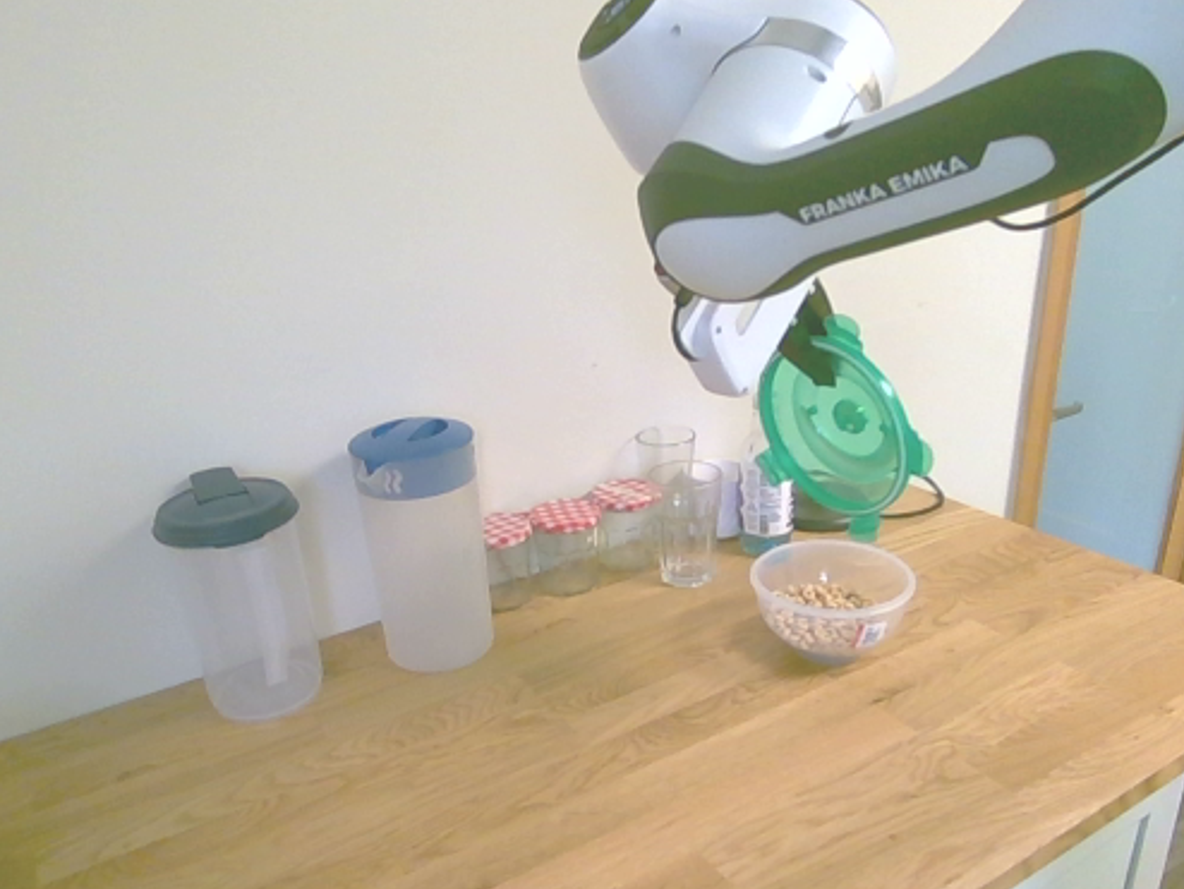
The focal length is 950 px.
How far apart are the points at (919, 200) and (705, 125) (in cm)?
12.9
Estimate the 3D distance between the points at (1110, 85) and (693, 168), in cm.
18.9
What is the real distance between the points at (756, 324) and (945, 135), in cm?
29.1
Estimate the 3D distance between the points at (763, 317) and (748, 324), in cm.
1.6
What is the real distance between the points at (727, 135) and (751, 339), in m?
0.212
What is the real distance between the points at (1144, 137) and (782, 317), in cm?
33.5
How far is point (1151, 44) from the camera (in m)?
0.348
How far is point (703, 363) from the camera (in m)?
0.673
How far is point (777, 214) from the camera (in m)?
0.465
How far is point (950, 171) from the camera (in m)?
0.403
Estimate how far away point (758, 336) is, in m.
0.687
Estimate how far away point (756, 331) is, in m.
0.684
